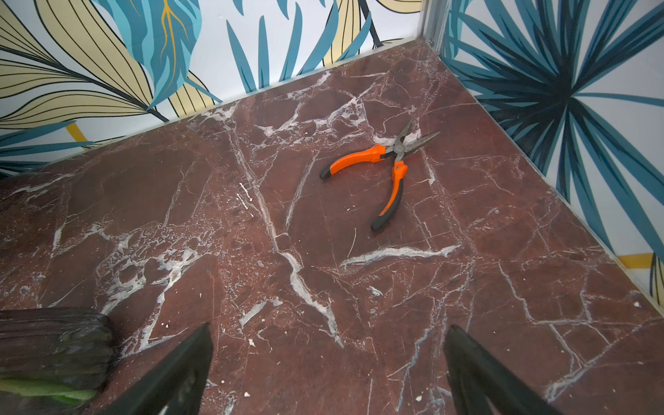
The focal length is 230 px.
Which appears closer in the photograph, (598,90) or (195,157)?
(598,90)

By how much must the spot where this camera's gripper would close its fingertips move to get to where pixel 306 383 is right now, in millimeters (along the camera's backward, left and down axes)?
(-123, 19, 106)

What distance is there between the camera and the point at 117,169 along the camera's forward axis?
39.0cm

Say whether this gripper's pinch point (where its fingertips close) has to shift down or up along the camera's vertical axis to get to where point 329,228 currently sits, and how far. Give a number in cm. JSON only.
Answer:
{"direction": "up", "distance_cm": 2.3}

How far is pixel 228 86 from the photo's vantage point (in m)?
0.441

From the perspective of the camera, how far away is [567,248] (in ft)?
0.768

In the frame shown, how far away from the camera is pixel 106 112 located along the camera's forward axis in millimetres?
419

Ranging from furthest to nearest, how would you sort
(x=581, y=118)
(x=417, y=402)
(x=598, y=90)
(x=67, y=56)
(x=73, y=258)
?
1. (x=67, y=56)
2. (x=73, y=258)
3. (x=581, y=118)
4. (x=598, y=90)
5. (x=417, y=402)

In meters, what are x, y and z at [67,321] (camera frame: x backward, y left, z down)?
(-0.228, 0.253, 0.107)

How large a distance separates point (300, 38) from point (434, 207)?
353 millimetres

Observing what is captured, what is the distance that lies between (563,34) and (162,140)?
1.857 ft

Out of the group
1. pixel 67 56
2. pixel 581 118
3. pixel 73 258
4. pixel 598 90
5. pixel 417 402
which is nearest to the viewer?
pixel 417 402

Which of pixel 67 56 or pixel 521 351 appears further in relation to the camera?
pixel 67 56

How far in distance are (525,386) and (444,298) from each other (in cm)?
18.2

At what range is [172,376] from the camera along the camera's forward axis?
2.84 inches

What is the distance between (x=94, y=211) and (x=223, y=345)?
0.300 meters

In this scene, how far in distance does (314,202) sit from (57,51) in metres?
0.432

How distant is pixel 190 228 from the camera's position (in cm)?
31.6

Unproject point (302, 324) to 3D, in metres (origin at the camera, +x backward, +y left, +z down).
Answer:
(-0.242, 0.024, 0.116)

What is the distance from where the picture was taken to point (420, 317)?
0.228 metres

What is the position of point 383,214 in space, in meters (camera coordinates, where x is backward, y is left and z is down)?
(-0.263, -0.065, 0.010)

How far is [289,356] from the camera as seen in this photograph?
23.0 centimetres

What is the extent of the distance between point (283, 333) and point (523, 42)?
43.6 cm

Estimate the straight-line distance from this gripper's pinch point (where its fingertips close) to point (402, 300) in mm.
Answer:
166

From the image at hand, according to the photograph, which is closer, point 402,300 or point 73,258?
point 402,300

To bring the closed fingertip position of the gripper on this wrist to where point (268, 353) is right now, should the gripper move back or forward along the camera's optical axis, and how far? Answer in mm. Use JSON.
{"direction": "forward", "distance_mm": 139}

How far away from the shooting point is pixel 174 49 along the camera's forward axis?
0.376 meters
